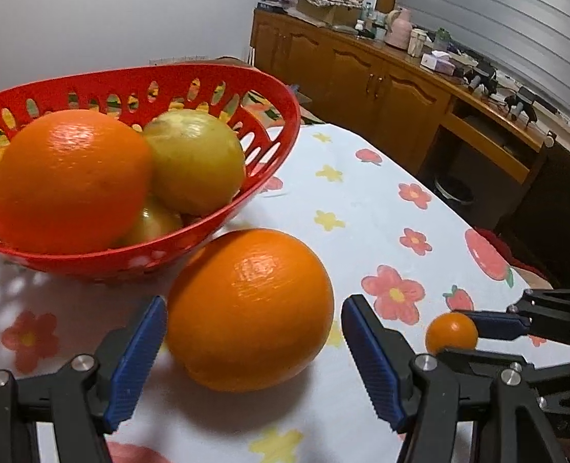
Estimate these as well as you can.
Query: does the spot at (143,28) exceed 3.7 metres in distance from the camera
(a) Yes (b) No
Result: b
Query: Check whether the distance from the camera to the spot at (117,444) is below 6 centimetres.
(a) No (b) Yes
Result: a
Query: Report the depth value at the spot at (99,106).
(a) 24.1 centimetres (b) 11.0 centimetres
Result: a
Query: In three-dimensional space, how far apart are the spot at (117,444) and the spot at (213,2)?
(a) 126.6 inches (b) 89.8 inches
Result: b
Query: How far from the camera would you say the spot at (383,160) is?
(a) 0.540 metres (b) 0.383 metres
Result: b
